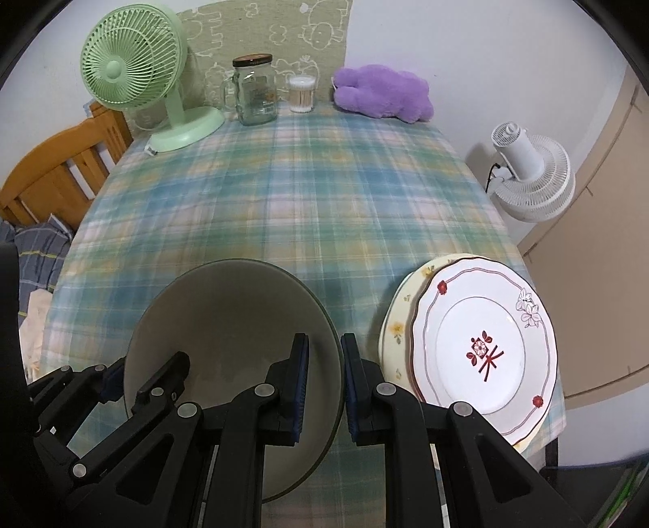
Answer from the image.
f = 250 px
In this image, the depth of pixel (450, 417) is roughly 6.2 centimeters.
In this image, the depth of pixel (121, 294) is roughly 22.2 centimeters.
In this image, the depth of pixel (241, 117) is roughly 38.6 centimeters.
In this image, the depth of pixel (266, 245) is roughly 26.5 centimeters.
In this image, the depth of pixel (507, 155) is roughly 44.0 centimeters.
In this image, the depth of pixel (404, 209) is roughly 30.7 centimeters.
